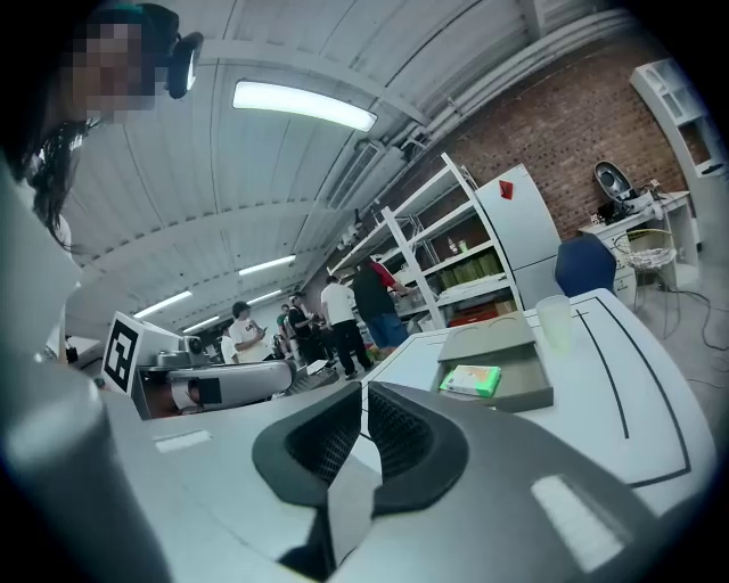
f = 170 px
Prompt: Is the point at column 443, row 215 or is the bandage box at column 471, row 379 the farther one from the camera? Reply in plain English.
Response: As for the point at column 443, row 215 and the bandage box at column 471, row 379, the farther away is the point at column 443, row 215.

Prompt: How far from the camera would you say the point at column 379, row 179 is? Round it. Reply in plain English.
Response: The distance from the camera to the point at column 379, row 179 comes out to 2.3m.

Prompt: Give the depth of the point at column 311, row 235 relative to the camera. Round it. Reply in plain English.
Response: Seen from the camera, the point at column 311, row 235 lies at a depth of 3.6m.

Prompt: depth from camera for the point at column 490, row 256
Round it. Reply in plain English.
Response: The z-distance from the camera to the point at column 490, row 256 is 1.6m.

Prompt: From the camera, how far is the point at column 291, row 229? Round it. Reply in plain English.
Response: Measured from the camera, the point at column 291, row 229 is 3.1m away.

